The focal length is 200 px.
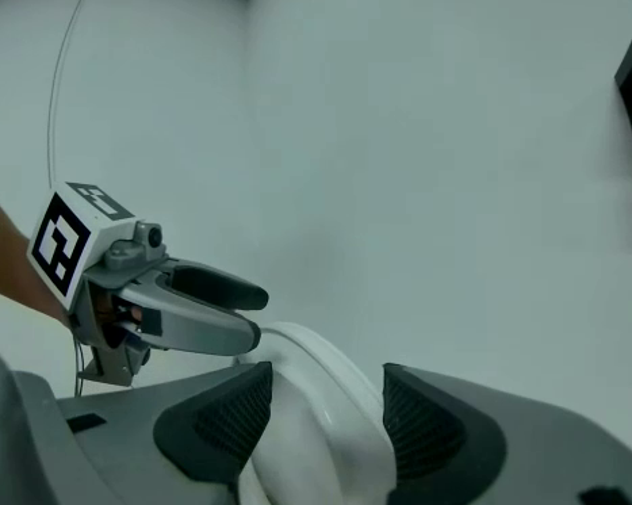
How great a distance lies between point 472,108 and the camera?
0.801ft

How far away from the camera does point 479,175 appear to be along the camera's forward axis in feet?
0.86

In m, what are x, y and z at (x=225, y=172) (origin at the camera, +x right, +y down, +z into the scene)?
(-0.387, -0.341, 0.809)

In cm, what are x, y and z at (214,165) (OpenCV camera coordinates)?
(-42.7, -36.4, 78.2)

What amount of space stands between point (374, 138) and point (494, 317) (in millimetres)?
420

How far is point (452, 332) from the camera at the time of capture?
331 mm

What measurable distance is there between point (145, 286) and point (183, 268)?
0.207 ft

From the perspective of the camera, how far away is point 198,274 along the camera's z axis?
0.19 metres

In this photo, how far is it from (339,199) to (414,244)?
0.22 meters

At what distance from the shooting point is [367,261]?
47.0cm

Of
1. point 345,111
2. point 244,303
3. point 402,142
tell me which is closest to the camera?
point 244,303

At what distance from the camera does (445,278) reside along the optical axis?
33.3 cm

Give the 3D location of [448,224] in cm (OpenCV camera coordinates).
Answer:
(23.2, -5.1, 31.8)

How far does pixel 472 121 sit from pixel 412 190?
0.16 meters

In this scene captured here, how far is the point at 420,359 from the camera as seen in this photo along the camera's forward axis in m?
0.39

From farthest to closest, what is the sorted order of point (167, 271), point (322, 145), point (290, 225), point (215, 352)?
point (290, 225), point (322, 145), point (167, 271), point (215, 352)

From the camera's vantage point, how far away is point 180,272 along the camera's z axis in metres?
0.18

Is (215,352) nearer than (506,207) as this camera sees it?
Yes

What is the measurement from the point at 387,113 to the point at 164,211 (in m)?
0.80

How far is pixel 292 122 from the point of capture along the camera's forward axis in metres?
0.60

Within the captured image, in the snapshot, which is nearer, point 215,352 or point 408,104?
point 215,352

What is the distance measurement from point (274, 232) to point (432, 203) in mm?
588

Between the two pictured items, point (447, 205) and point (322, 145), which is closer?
point (447, 205)
